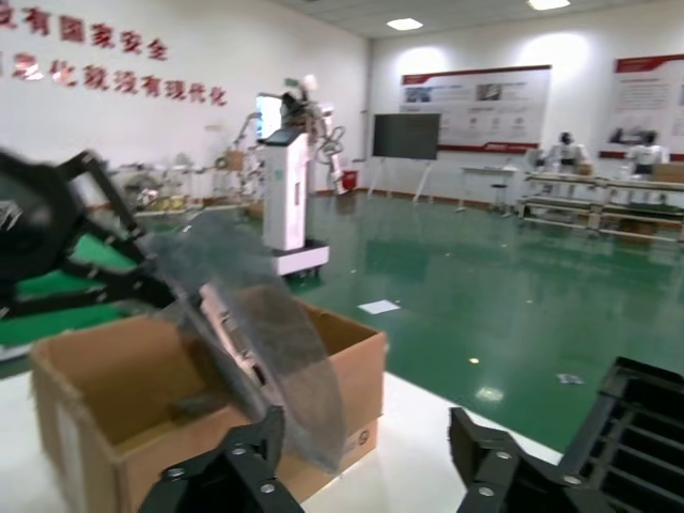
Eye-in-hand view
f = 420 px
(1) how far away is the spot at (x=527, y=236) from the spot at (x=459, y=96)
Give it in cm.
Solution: Approximately 288.5 centimeters.
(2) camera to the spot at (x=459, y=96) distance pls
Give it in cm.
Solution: Approximately 719.9 centimeters.
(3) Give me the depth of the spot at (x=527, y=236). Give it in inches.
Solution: Approximately 231.1 inches.
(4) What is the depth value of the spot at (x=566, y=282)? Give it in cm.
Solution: Approximately 387.4 centimeters.
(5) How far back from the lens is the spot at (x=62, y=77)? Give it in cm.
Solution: Approximately 468.3 centimeters.
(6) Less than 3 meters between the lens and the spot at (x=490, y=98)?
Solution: Nope.
